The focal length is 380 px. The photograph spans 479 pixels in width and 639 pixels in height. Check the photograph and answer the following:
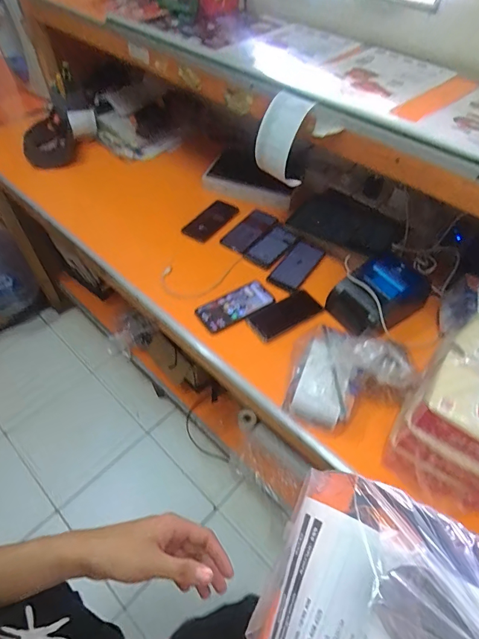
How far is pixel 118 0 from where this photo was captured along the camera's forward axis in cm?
105.8

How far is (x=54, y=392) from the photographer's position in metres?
1.695

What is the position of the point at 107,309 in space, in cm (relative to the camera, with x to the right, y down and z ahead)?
(-59.6, -4.5, 171.3)

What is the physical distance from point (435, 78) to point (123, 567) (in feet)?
3.170

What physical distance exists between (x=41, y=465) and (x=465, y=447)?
159.0cm

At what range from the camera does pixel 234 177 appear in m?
1.306

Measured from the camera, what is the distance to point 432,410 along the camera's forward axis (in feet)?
1.640

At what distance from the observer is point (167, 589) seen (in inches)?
48.82

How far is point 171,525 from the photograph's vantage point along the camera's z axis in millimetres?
395

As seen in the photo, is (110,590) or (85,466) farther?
(85,466)

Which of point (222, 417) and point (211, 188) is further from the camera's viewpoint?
point (222, 417)

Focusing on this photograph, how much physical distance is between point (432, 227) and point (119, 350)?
1.217 metres

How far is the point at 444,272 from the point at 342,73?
0.473 meters

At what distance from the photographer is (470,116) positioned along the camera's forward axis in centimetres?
66.2

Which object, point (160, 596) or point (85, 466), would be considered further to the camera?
point (85, 466)

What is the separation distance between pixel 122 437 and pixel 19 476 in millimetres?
425

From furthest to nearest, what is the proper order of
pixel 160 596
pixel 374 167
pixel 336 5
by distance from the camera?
pixel 160 596 > pixel 336 5 > pixel 374 167

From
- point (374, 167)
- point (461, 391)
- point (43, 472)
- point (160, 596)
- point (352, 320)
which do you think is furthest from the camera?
point (43, 472)

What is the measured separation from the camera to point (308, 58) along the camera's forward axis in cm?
83.4

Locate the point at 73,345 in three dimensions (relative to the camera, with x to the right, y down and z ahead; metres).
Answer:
(-0.767, 0.118, 1.758)

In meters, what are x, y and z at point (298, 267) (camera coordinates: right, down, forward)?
(0.147, -0.131, 0.954)

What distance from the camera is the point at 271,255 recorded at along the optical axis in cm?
98.1

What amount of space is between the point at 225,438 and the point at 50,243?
1027mm
